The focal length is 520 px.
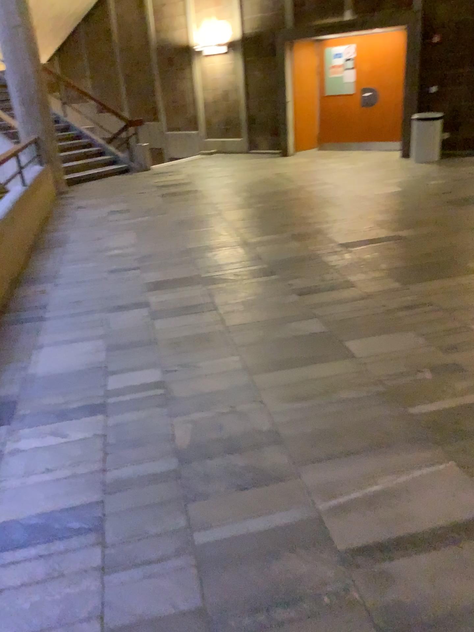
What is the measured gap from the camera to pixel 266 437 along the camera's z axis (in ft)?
7.47

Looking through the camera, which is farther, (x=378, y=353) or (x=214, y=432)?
(x=378, y=353)

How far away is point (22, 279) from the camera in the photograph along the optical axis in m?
4.50

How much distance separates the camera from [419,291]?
3578 millimetres

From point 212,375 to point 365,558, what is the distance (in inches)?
52.1

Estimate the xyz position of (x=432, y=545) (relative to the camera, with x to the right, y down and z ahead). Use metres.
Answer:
(0.63, 0.77, 1.69)

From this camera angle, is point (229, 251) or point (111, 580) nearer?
point (111, 580)

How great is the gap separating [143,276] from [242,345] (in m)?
1.61

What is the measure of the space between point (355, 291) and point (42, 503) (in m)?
2.47

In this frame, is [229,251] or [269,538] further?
[229,251]

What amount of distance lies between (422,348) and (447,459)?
0.92 metres

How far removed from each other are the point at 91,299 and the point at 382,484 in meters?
2.72

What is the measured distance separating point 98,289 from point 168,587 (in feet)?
9.47

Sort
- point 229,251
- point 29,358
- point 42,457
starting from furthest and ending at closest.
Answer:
point 229,251
point 29,358
point 42,457

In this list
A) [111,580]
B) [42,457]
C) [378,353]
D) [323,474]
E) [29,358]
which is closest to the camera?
[111,580]

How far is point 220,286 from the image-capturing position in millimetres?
3992

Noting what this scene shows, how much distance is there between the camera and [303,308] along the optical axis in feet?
11.4

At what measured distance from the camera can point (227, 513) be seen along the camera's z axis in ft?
6.20

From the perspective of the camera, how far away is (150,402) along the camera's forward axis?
2.59 meters

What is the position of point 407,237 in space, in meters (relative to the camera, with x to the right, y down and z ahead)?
(1.52, -0.64, 4.63)

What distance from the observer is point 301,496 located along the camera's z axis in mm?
1931

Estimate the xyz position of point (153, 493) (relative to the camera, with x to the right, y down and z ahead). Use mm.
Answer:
(-319, 711, 2010)

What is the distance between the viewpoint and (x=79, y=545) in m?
1.81
